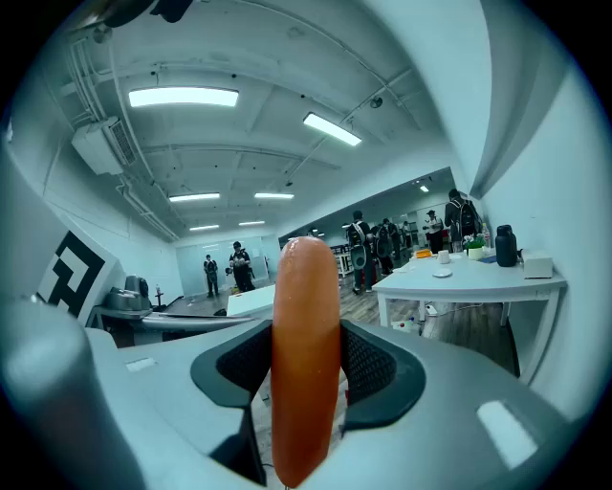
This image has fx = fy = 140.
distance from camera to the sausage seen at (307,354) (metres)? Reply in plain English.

In this image, the depth of the sausage seen at (307,354) is roughly 0.07 metres.

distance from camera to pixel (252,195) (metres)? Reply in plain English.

In this image, the depth of pixel (252,195) is roughly 5.12 metres.

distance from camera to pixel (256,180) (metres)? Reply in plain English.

In this image, the depth of pixel (256,180) is roughly 4.20 metres.

